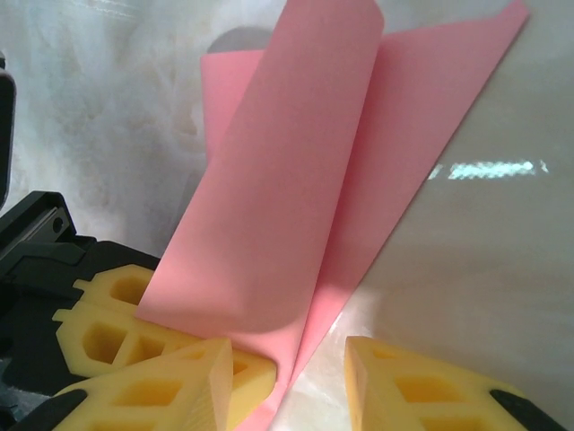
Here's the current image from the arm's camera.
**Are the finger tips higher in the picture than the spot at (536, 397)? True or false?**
true

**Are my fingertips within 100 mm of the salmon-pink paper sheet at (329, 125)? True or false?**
true

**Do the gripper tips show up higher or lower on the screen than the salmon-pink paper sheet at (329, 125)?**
lower

